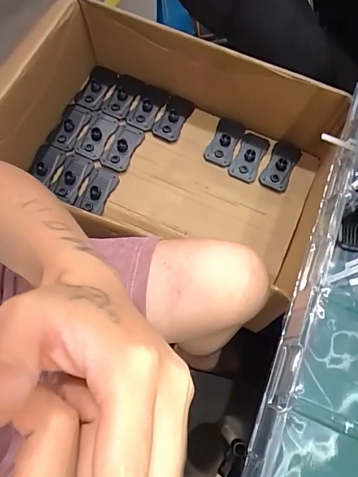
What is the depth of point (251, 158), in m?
0.777
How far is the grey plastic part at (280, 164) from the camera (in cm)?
77.6
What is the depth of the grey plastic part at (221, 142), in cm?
78.8
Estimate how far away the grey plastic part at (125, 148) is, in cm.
77.6
